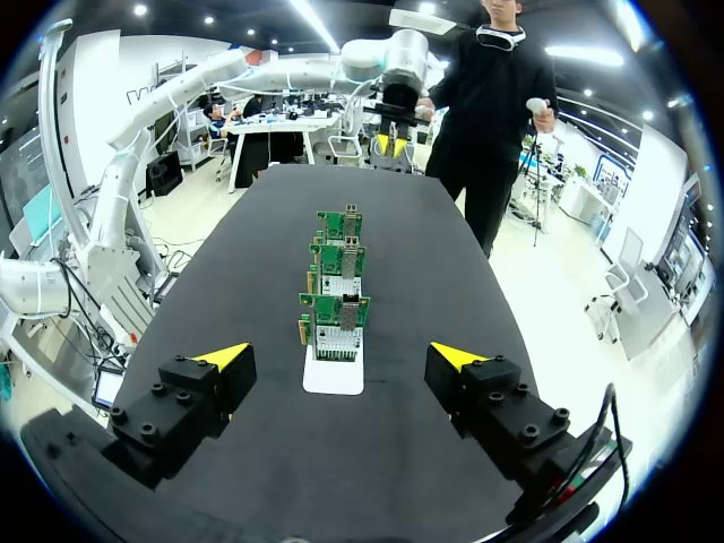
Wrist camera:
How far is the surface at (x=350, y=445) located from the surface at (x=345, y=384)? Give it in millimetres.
85 mm
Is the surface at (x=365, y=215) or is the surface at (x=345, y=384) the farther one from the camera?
The surface at (x=365, y=215)
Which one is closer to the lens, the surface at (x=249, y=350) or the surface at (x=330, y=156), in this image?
The surface at (x=249, y=350)
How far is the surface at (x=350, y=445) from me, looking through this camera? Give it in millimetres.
227 mm
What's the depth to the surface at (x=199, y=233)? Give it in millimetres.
1827 mm
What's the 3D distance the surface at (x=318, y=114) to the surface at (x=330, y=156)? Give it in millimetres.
531 mm
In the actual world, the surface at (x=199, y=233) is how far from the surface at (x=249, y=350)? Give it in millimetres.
2169 mm
